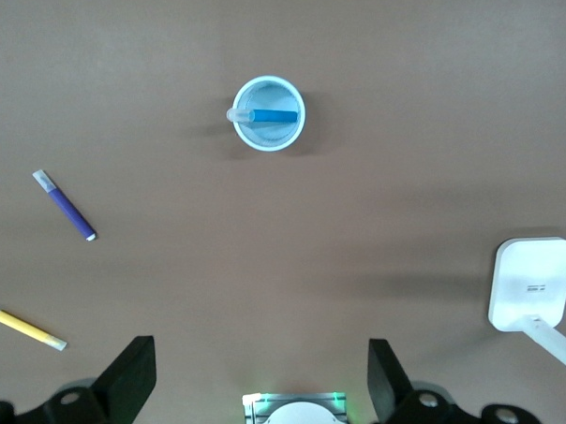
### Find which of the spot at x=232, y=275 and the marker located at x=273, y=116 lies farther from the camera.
the spot at x=232, y=275

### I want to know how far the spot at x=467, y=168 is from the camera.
55.6 centimetres

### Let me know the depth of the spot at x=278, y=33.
51.1 centimetres

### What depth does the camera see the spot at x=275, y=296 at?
62.7 centimetres

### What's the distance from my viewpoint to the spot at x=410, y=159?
55.5 centimetres

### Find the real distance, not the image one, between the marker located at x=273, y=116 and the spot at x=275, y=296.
30.8 centimetres

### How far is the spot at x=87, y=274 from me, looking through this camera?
62.6 centimetres

